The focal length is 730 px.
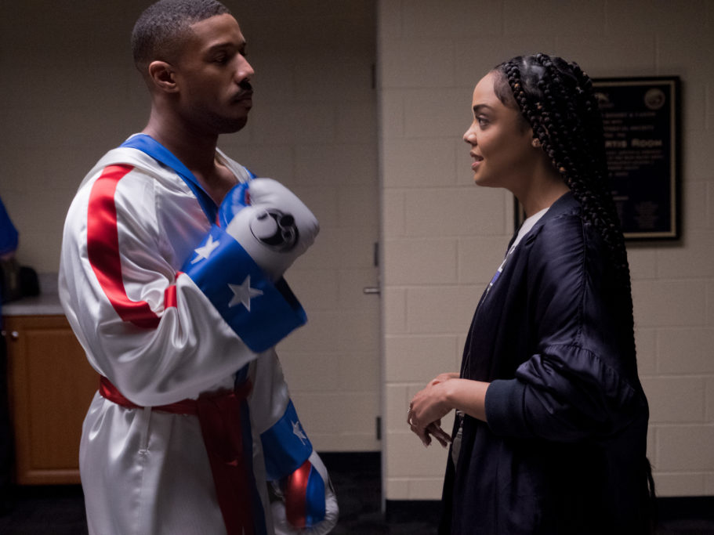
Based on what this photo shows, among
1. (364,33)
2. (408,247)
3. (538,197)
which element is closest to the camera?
(538,197)

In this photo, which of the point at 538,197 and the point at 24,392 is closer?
the point at 538,197

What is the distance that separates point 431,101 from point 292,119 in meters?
1.02

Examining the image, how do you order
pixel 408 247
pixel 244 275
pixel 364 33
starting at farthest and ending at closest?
pixel 364 33
pixel 408 247
pixel 244 275

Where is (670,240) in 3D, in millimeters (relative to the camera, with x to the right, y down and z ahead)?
(1261, -110, 2969)

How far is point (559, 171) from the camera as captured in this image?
1.22m

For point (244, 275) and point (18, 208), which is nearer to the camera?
point (244, 275)

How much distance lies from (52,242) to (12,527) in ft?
4.64

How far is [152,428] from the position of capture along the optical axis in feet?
3.84

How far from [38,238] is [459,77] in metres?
2.29

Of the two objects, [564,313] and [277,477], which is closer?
[564,313]

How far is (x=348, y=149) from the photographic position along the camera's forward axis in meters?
3.73

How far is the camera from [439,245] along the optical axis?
9.75 feet

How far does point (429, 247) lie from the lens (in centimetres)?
297

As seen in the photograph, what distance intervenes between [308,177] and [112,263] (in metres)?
2.70

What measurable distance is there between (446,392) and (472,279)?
1.79 metres

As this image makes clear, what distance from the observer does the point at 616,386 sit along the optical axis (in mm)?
1088

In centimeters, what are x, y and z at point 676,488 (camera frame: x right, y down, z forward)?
(134, 92, 308)

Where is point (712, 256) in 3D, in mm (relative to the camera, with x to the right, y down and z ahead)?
(1444, -45, 2997)

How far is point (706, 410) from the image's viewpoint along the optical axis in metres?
3.04

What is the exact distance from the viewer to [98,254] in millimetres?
1072

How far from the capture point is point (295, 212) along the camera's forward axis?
3.71 ft

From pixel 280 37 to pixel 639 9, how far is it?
1710mm
